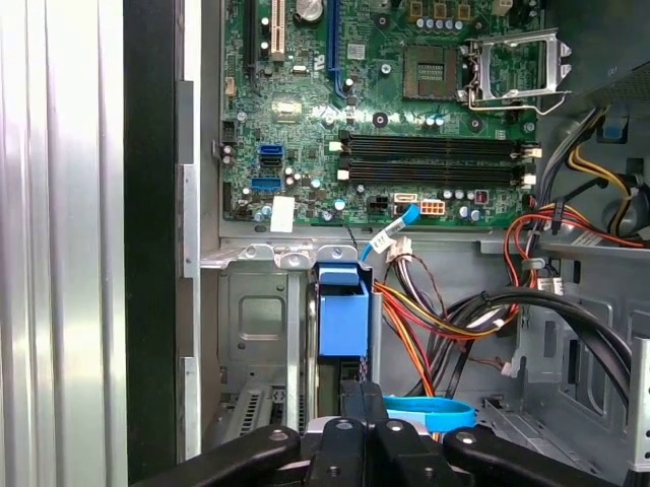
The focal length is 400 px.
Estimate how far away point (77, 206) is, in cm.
15.0
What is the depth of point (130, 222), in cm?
15.1
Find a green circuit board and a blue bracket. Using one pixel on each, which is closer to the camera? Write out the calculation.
Green circuit board: at (291, 103), depth ~ 30.6 cm
Blue bracket: at (343, 309), depth ~ 17.3 cm
Compare the depths: 17.3 < 30.6
Closer to the camera: blue bracket
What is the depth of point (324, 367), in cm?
17.9
